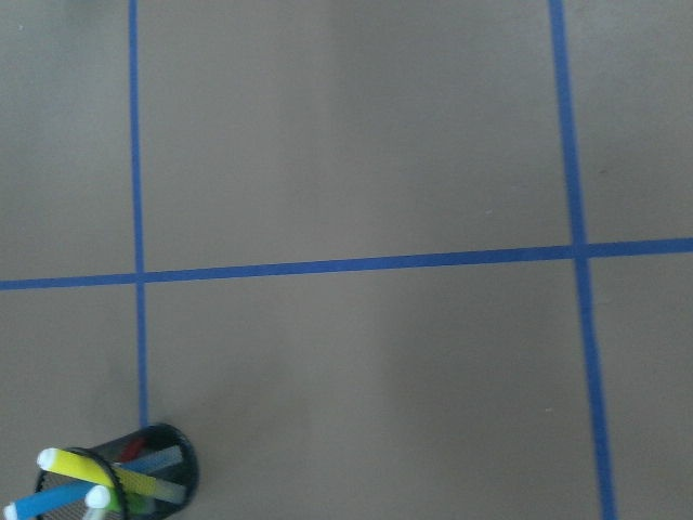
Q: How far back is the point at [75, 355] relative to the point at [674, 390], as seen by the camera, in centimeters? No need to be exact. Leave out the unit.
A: 17
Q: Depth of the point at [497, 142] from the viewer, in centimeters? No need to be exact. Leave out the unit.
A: 39
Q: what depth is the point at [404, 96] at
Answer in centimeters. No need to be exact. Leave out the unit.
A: 41
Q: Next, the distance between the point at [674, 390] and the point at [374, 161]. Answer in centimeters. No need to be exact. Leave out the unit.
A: 27
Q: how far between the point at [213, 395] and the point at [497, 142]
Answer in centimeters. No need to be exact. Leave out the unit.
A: 33
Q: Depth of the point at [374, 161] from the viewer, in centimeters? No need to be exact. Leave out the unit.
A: 42
